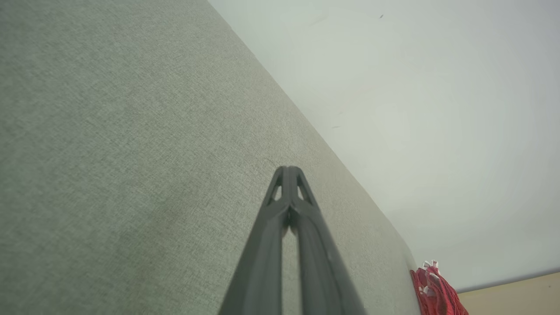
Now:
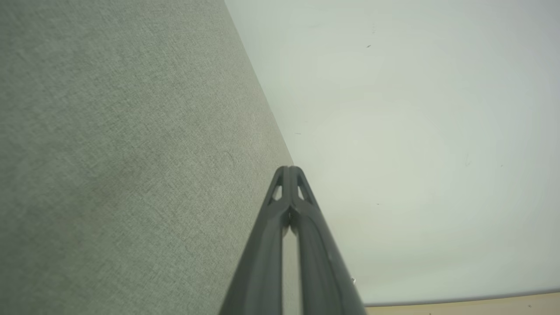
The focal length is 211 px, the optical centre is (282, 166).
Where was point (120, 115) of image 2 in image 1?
[171, 148]
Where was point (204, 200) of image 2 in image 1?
[257, 204]
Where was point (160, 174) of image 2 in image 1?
[214, 189]
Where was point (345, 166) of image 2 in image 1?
[395, 145]
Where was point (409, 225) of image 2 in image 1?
[492, 190]
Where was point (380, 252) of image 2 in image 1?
[465, 229]
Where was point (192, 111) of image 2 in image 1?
[227, 130]
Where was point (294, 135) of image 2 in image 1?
[332, 129]
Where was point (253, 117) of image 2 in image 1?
[284, 121]
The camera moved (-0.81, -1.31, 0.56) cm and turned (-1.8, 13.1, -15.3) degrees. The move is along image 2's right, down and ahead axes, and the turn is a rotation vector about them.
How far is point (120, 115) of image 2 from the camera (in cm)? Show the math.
In image 1: (171, 148)
Lens distortion: small
Without the rotation = (171, 148) rotated by (1.8, -13.1, 15.3) degrees = (111, 97)
Shift in y = 97 - 115 = -18 px
Pixels from centre = 97 - 166 = -69 px
Depth = (focal length × move down - pixels from centre × move ahead) / shift = (211 × (-1.31) - (-69) × 0.56) / (-18) = (-276.41 - (-38.64)) / (-18) = -237.77 / (-18) = 13.2 cm
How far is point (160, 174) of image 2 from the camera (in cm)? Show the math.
In image 1: (214, 189)
Lens distortion: small
Without the rotation = (214, 189) rotated by (1.8, -13.1, 15.3) degrees = (153, 157)
Shift in y = 157 - 174 = -17 px
Pixels from centre = 157 - 166 = -9 px
Depth = (focal length × move down - pixels from centre × move ahead) / shift = (211 × (-1.31) - (-9) × 0.56) / (-17) = (-276.41 - (-5.04)) / (-17) = -271.37 / (-17) = 16.0 cm
